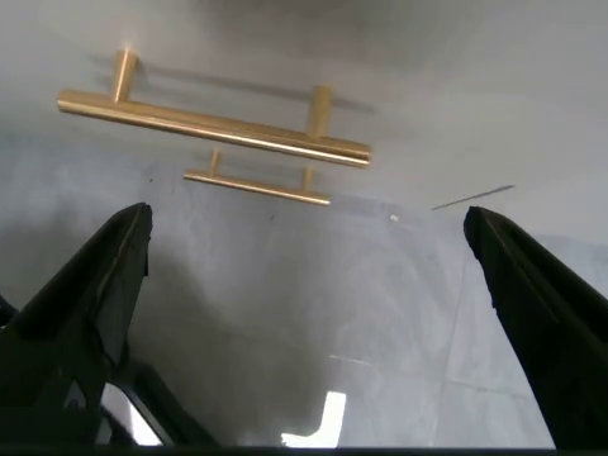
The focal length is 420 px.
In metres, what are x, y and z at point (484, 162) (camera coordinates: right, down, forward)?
(0.115, -0.042, 0.271)

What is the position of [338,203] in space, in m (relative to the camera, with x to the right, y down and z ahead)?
(0.050, -0.037, 0.617)

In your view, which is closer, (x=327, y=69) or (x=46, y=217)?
(x=327, y=69)

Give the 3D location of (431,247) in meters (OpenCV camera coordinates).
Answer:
(0.185, 0.028, 0.618)

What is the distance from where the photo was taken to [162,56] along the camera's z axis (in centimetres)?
18.6

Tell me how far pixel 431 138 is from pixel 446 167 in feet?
0.21

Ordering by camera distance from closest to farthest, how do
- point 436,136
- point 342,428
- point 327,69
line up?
1. point 327,69
2. point 436,136
3. point 342,428

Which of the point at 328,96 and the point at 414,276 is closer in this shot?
the point at 328,96

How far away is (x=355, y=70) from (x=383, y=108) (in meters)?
0.04

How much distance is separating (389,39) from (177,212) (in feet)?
1.69

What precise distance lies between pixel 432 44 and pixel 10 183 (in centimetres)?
67.9

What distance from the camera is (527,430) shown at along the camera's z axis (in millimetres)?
602

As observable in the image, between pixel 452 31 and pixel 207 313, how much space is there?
1.791 ft

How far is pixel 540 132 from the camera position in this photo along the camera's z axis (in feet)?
0.67

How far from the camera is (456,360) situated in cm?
60.9

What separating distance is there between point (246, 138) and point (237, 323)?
46.8 cm

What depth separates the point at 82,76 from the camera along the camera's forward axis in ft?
0.77

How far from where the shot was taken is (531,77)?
154 millimetres

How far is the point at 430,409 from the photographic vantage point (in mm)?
604

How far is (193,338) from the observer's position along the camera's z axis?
1.992ft

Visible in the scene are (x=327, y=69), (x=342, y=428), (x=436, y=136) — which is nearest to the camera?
(x=327, y=69)

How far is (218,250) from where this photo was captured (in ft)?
2.00

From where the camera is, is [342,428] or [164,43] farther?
[342,428]
